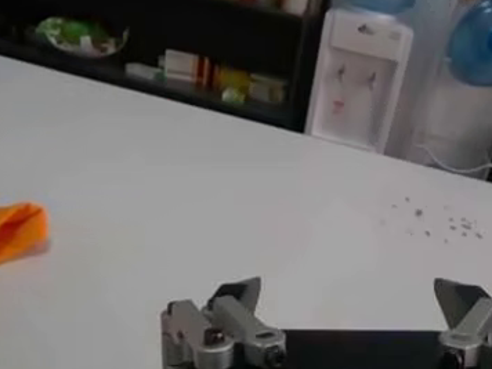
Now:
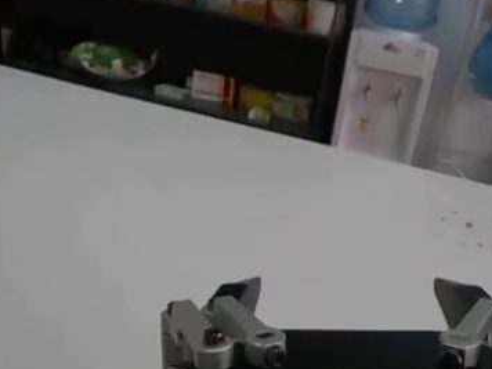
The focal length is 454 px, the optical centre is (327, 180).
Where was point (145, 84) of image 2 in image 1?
[116, 63]
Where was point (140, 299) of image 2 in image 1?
[58, 291]
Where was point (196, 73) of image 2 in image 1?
[169, 52]
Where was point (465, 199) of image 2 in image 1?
[421, 186]
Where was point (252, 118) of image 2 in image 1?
[226, 99]
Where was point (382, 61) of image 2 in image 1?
[357, 43]
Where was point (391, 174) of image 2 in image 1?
[349, 160]
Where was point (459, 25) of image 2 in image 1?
[437, 8]
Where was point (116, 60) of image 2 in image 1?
[85, 36]
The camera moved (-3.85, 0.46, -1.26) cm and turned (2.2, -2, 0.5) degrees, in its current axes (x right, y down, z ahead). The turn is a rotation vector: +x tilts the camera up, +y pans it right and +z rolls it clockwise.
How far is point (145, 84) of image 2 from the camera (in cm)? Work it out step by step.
Same point in image 1: (116, 63)
Lens distortion: small
Corrected for the turn = (116, 63) rotated by (-2.2, 2, -0.5) degrees = (136, 85)
Shift in x = 136 - 145 = -9 px, too small to triangulate
Estimated depth ≈ 195.6 cm
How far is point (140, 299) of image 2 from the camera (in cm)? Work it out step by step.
Same point in image 1: (58, 291)
Lens distortion: small
Corrected for the turn = (58, 291) rotated by (-2.2, 2, -0.5) degrees = (77, 310)
Shift in x = 77 - 140 = -63 px
Pixels from centre = 77 - 327 = -250 px
Depth = (focal length * move right - pixels from centre * move ahead) / shift = (454 * (-3.85) - (-250) * (-1.26)) / (-63) = (-1747.9 - 315) / (-63) = -2062.9 / (-63) = 32.7 cm
